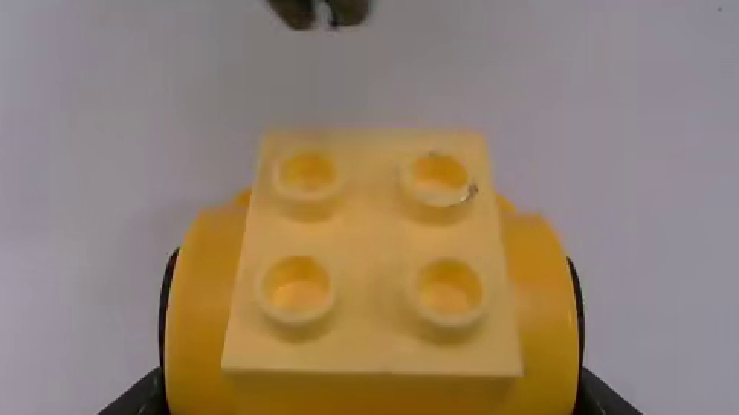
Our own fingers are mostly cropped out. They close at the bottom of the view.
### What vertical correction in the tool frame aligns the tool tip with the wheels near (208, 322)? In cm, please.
Roughly 2.4 cm up.

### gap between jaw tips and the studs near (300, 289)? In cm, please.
roughly 3.4 cm

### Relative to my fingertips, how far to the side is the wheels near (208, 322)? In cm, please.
Probably 1.9 cm left.

